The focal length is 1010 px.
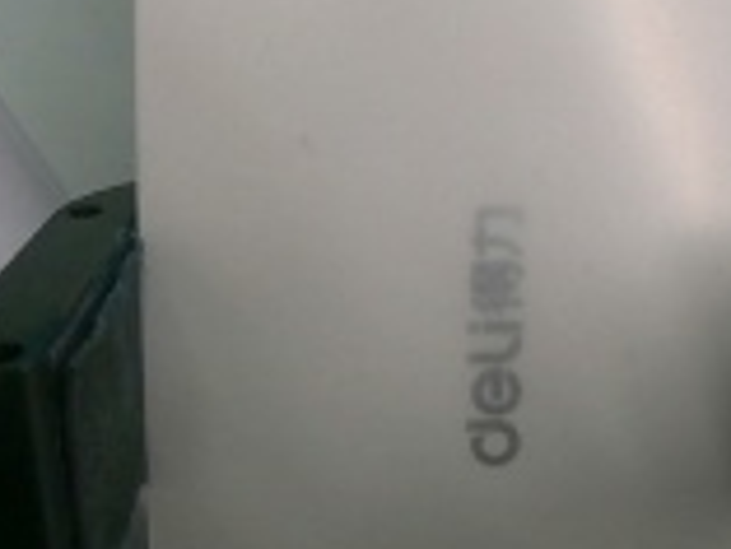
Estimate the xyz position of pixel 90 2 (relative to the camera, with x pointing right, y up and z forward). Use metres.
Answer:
(-0.038, 0.038, 0.140)

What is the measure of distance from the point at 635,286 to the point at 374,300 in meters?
0.023

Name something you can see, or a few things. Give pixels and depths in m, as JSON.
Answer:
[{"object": "eraser", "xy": [486, 225], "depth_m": 0.089}]

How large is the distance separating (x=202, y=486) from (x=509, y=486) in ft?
0.092

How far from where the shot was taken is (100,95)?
144 mm

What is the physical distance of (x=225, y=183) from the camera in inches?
3.53

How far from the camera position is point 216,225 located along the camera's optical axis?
0.090 m

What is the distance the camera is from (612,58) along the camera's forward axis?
0.087 meters

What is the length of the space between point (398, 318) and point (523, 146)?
1.9 centimetres

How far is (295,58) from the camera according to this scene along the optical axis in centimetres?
8.8

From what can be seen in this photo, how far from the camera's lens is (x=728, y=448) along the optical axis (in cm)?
9.2

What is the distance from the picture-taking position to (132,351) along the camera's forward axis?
0.089 m

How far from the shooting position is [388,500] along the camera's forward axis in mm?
93

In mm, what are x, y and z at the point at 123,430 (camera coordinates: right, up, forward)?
(-21, -13, 87)

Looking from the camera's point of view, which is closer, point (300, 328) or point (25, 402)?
point (25, 402)

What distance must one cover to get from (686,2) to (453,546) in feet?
0.174
